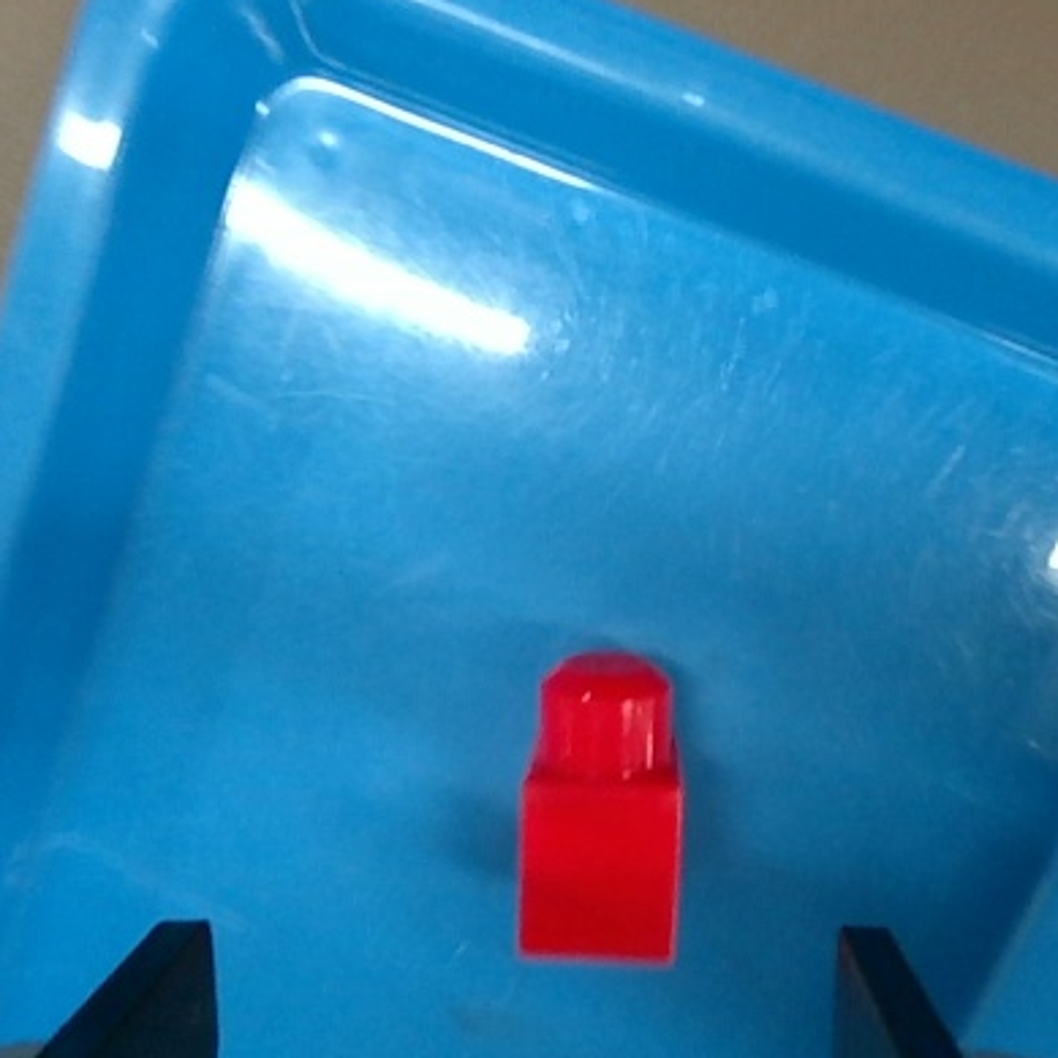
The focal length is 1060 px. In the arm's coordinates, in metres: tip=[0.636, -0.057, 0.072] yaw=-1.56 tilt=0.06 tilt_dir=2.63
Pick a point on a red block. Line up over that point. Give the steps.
Red block: at (602, 809)
Going straight down, the gripper lands at: (544, 882)
Error right in the image ≈ 0.011 m
Error up in the image ≈ 0.015 m
Image right, in the arm's axes = (cos(yaw), sin(yaw)) = (cos(-1.56), sin(-1.56)) = (0.011, -1.000)
Image up, in the arm's axes = (-sin(yaw), cos(yaw)) = (1.000, 0.011)
Move = error right × image right + error up × image up = 0.011 × (0.011, -1.000) + 0.015 × (1.000, 0.011) = (0.015, -0.011) m
Goal = tip + move = (0.636, -0.057) + (0.015, -0.011) = (0.651, -0.068) m
Distance to move = √(0.015² + (-0.011)²) = 0.019 m
Lined up already (within 0.02 m)? 0.019 < 0.02, so yes
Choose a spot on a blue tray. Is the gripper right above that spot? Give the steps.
Blue tray: at (96, 471)
Going straight down, the gripper lands at: (544, 882)
Error right in the image ≈ -0.091 m
Error up in the image ≈ 0.080 m
Image right, in the arm's axes = (cos(yaw), sin(yaw)) = (cos(-1.56), sin(-1.56)) = (0.011, -1.000)
Image up, in the arm's axes = (-sin(yaw), cos(yaw)) = (1.000, 0.011)
Move = error right × image right + error up × image up = -0.091 × (0.011, -1.000) + 0.080 × (1.000, 0.011) = (0.079, 0.092) m
Goal = tip + move = (0.636, -0.057) + (0.079, 0.092) = (0.715, 0.035) m
Distance to move = √(0.079² + 0.092²) = 0.121 m
Lined up (within 0.02 m)? 0.121 ≥ 0.02, so no
